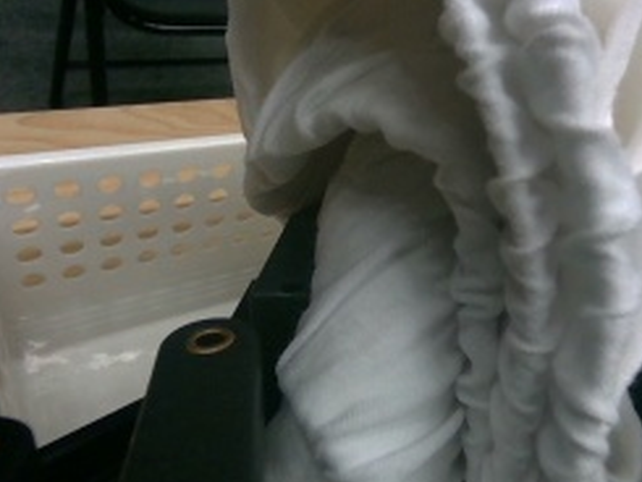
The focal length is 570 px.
Q: Estimate the true distance between the spot at pixel 357,478 and the basket wall at 43,242.
[a] 0.079 m [b] 0.330 m [c] 0.128 m [d] 0.205 m
A: [d]
Q: Which object lies further away from the lens, the spot at pixel 638,441 or the basket wall at 43,242?
[a] the spot at pixel 638,441 [b] the basket wall at 43,242
A: [b]
Q: Range to the spot at pixel 381,1?
[a] 0.071 m [b] 0.035 m
A: [a]
Q: camera to the spot at pixel 355,423 distance pls
[a] 0.071 m [b] 0.050 m
A: [a]
Q: Please tell me the depth of the spot at pixel 161,161 as seen from the camera.
[a] 0.105 m [b] 0.158 m [c] 0.070 m [d] 0.238 m
A: [d]
Q: Is the separation between the spot at pixel 218,370 and the camera under 0.05 m?
[a] No [b] Yes
A: [a]
Q: What distance is the spot at pixel 331,349 from the camera at?
[a] 0.050 m [b] 0.074 m
A: [b]
Q: How far from the camera would you say the spot at pixel 357,478 is?
[a] 0.069 m [b] 0.450 m [c] 0.129 m [d] 0.241 m
A: [a]
